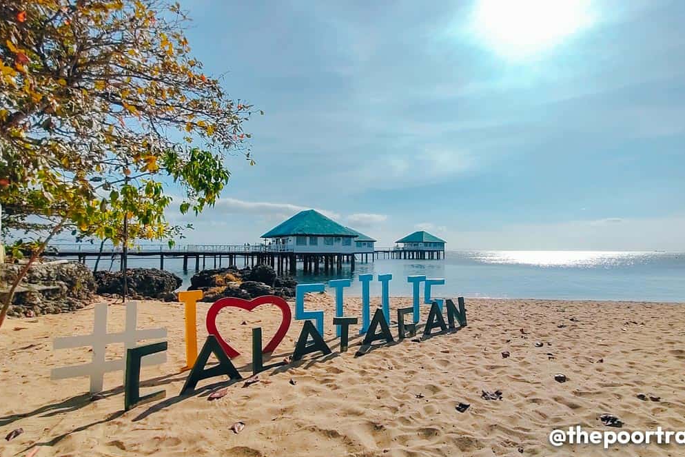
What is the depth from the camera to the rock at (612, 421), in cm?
350.6
